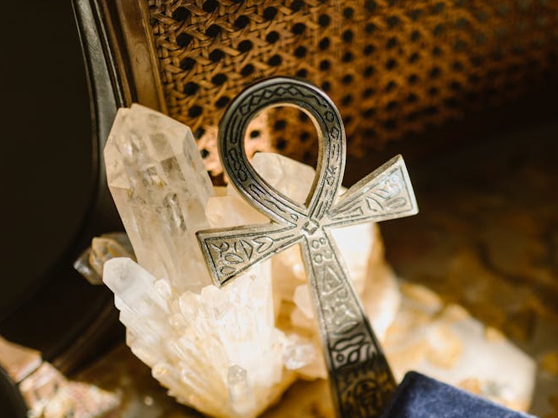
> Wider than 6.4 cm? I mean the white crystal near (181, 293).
yes
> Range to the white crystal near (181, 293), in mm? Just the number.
422
